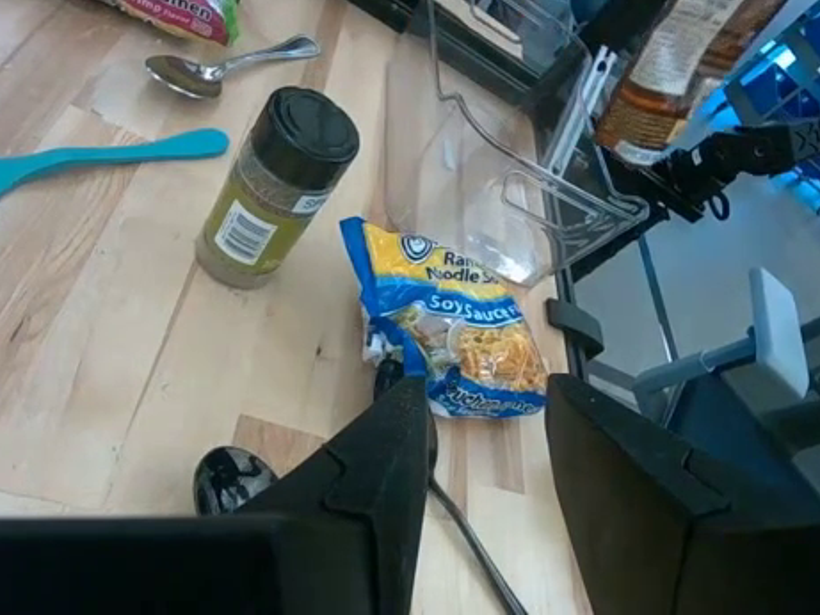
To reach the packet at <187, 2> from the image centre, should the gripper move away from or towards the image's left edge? Towards
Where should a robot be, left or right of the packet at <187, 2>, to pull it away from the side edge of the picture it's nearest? Right
